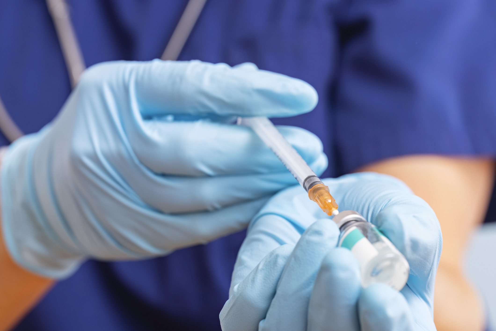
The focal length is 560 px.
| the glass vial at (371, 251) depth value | 7.4 in |
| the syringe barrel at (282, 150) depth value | 10.3 in |
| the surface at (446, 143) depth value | 12.7 in |
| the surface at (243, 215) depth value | 11.6 in |
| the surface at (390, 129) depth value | 13.1 in |
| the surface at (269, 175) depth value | 11.4 in |
